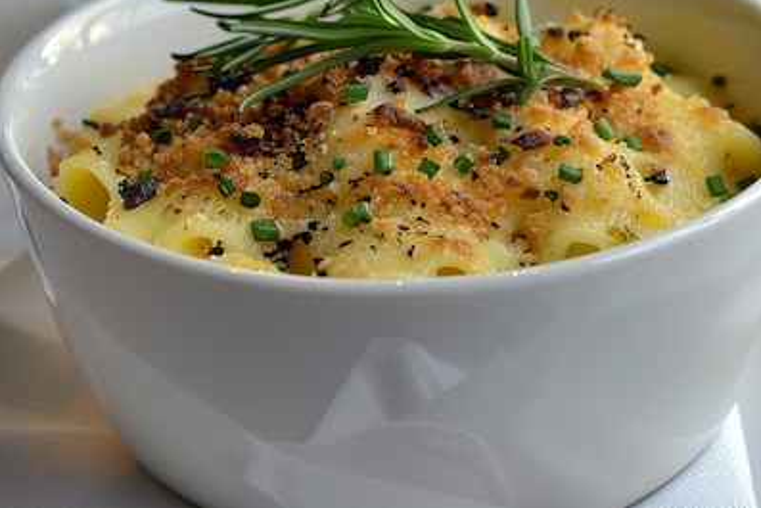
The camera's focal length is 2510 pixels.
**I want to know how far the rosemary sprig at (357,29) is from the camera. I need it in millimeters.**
481 mm

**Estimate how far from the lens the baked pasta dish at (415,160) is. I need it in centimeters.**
45.7 cm

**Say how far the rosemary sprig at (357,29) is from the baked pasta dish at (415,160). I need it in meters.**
0.037 m

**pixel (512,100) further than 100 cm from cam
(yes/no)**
no

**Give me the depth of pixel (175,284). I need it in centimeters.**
42.0 cm

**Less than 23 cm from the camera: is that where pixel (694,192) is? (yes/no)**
no

